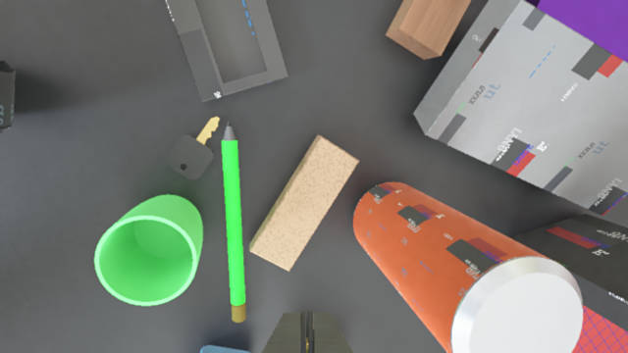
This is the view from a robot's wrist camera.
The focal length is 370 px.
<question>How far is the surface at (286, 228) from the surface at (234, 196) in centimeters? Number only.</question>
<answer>3.8</answer>
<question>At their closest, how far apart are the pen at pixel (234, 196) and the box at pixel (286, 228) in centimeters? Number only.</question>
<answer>0.5</answer>
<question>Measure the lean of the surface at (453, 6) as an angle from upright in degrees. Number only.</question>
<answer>90</answer>
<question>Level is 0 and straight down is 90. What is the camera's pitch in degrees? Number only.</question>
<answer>75</answer>
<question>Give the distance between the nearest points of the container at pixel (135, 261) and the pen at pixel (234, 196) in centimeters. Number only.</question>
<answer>1.5</answer>
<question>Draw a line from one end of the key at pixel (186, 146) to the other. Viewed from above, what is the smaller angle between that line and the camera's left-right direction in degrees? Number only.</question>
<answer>53</answer>
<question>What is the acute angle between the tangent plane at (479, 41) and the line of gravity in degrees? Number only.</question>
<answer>0</answer>
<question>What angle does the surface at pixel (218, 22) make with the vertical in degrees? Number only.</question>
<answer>90</answer>
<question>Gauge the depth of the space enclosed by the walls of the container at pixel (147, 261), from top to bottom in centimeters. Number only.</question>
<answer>4.9</answer>
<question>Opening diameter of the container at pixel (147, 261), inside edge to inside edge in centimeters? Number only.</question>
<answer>4.3</answer>
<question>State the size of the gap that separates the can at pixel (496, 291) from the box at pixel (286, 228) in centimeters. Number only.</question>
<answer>1.8</answer>
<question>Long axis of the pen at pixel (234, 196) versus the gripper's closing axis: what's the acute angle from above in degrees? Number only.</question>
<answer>89</answer>
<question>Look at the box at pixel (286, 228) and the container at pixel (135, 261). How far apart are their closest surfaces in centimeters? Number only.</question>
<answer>3.0</answer>
